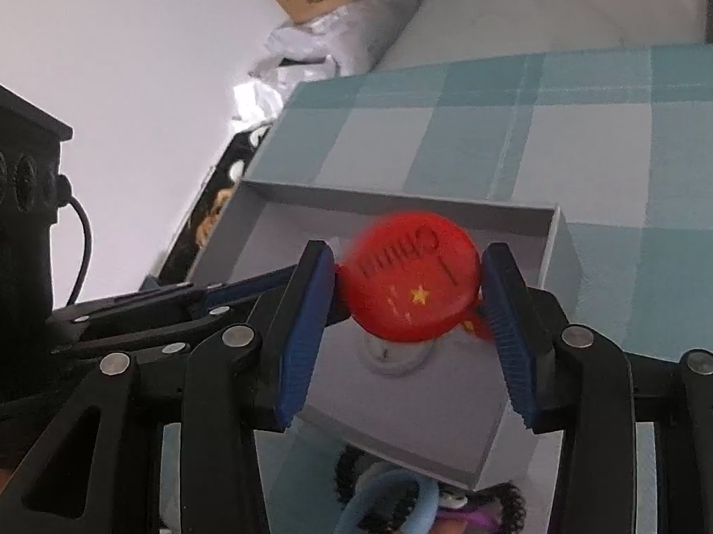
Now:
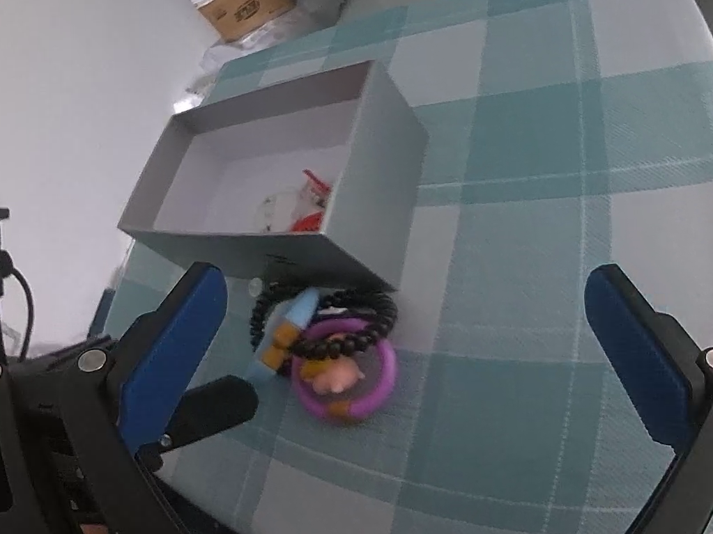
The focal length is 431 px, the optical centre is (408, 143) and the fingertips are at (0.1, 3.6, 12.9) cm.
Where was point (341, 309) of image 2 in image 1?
[463, 501]
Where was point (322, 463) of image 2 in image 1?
out of view
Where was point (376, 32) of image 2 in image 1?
[500, 88]
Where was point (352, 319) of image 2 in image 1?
[476, 514]
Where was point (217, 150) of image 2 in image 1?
[298, 221]
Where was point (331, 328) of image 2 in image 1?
[452, 528]
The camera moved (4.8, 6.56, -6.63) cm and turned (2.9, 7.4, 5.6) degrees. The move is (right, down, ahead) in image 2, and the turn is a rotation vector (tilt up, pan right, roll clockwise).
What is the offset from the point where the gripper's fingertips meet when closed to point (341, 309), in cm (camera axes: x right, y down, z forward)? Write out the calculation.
Same point in image 1: (463, 501)
Lens distortion: too large to triangulate
Depth ~ 18.2 cm
Right of the camera ~ -3.0 cm
Down from the camera ~ 7.5 cm
Offset = (right, down, depth) - fingertips = (-3.0, 7.5, 18.2) - (0.1, 3.6, 12.9) = (-3.1, 3.9, 5.3) cm
Is that point where the fingertips would close? no
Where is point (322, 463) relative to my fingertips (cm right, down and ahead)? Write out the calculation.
Same point in image 1: out of view, so can't triangulate
Depth ~ 15.5 cm
Right of the camera ~ -4.0 cm
Down from the camera ~ 14.7 cm
Offset = (right, down, depth) - fingertips = (-4.0, 14.7, 15.5) - (0.1, 3.6, 12.9) = (-4.1, 11.1, 2.6) cm
Is that point where the fingertips would close? no
